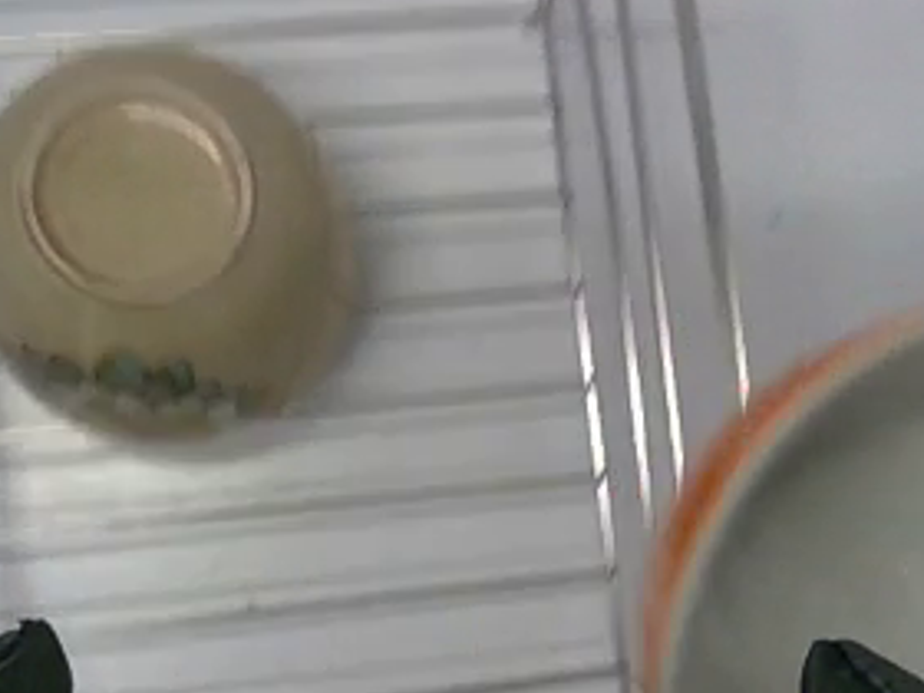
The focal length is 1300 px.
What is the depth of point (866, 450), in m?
0.234
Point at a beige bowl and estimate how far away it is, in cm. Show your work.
Position in the image: (150, 232)
Endpoints: (155, 47), (155, 430)
Apparent size = 430 − 47 = 383 px
Physical size ≈ 10.1 cm
Distance = focal length × physical size ÷ apparent size = 1300 × 10.1 ÷ 383 = 34.3 cm
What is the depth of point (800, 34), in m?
0.448
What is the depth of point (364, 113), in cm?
42.8
